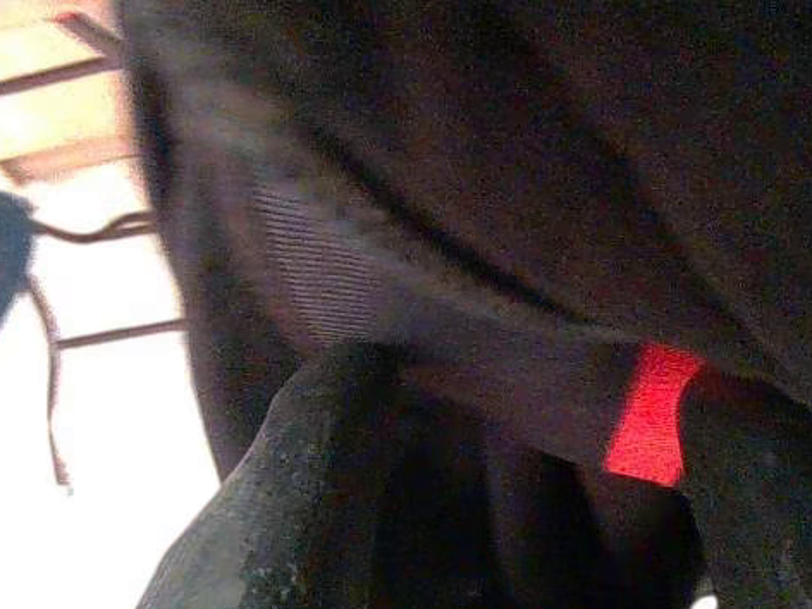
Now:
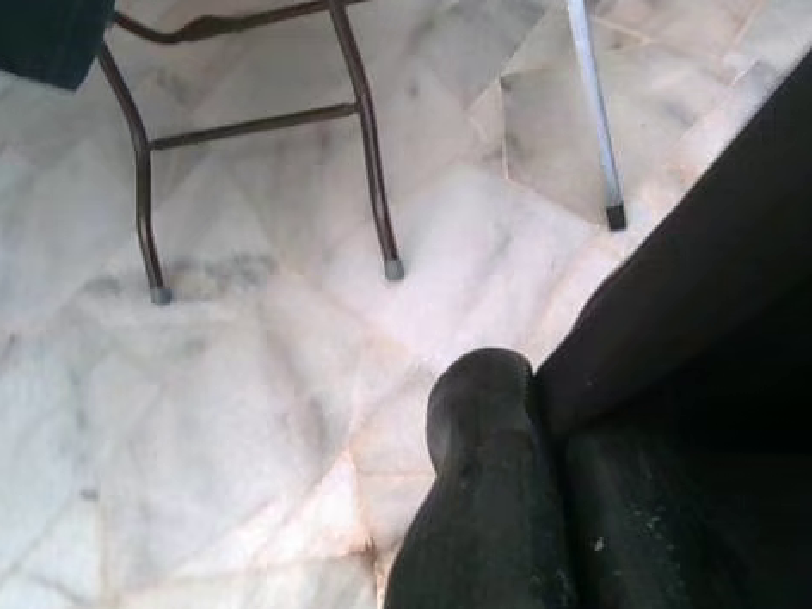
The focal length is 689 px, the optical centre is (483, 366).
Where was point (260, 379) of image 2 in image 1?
hidden
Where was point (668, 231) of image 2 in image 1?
on the gripper
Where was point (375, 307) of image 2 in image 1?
hidden
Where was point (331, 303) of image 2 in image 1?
hidden
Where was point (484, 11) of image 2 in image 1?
hidden
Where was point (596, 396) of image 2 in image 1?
on the gripper
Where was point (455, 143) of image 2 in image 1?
hidden
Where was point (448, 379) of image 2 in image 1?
on the gripper
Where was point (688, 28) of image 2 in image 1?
hidden
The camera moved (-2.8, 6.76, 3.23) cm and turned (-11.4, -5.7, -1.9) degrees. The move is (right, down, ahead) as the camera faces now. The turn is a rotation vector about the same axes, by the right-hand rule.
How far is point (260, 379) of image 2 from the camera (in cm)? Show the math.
Match in image 1: hidden, so can't triangulate
Estimated depth ~ 95.9 cm
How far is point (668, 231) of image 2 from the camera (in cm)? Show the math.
Match in image 1: it moves with the camera, so can't triangulate
Estimated depth ~ 7.8 cm
